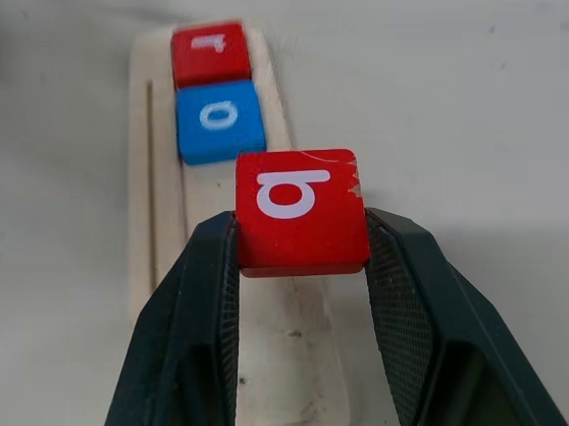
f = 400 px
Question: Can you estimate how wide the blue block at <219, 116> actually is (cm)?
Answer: 3.1 centimetres.

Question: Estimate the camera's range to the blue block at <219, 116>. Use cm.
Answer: 15.0 centimetres.

